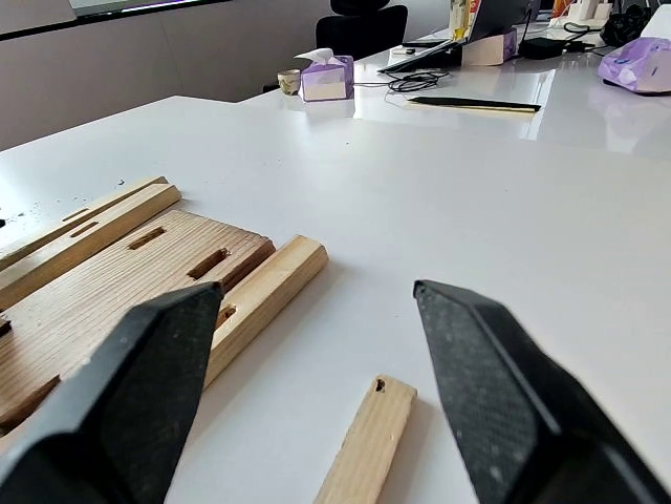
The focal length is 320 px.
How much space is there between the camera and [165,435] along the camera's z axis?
0.069 m

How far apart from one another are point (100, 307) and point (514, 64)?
94.2 cm

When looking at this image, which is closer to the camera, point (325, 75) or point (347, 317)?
point (347, 317)

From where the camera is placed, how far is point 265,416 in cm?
17.3

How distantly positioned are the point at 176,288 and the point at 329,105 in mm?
561

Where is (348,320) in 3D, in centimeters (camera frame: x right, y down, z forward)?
(1.4, 3.4, 21.5)

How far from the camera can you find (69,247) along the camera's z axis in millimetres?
302

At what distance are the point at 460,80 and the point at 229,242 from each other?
0.682 meters

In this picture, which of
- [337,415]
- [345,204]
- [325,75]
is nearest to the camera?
[337,415]

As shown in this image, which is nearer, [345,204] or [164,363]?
[164,363]

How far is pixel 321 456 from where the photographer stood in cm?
15.5

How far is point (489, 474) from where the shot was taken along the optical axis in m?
0.064

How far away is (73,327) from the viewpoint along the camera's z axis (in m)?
0.216

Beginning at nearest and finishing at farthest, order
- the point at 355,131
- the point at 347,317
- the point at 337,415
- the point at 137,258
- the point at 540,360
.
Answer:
the point at 540,360 → the point at 337,415 → the point at 347,317 → the point at 137,258 → the point at 355,131

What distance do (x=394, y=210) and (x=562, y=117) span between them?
0.354 metres

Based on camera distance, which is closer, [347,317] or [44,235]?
[347,317]

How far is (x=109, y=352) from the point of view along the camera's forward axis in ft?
0.205

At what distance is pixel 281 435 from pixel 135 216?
0.302 metres

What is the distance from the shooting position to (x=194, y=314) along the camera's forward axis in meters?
0.084

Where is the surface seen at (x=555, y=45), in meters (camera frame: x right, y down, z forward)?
(0.540, -0.533, 0.751)

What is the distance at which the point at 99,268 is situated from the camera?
0.873ft

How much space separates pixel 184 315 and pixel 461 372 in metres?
0.068

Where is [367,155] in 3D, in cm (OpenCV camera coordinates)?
(5.4, -15.6, 43.4)
